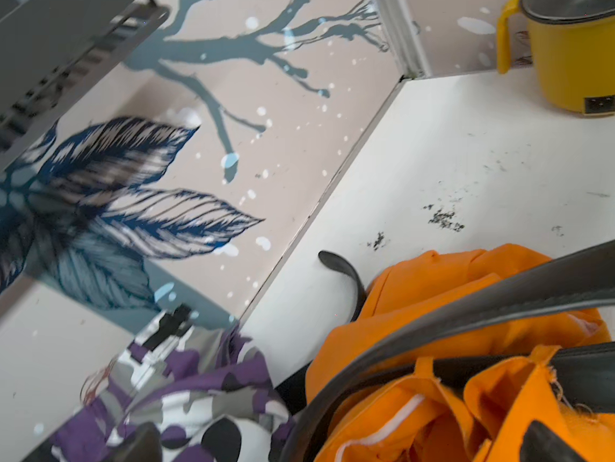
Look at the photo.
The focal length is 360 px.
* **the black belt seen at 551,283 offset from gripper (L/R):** right 3 inches
